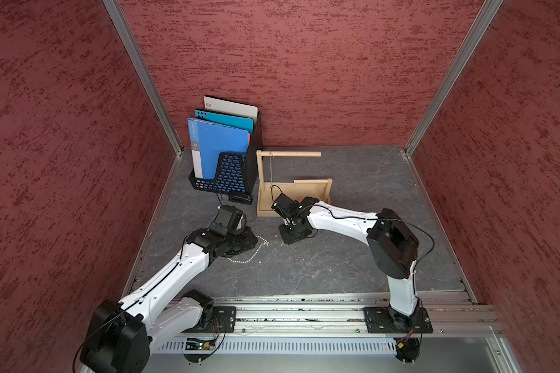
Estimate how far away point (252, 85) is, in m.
0.993
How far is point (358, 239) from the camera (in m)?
0.551
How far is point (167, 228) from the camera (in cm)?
96.0
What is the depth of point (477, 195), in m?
0.839
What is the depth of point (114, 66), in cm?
80.0
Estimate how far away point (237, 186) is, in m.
0.995
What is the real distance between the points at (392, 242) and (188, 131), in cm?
78.7
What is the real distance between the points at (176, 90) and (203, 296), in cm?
80.3
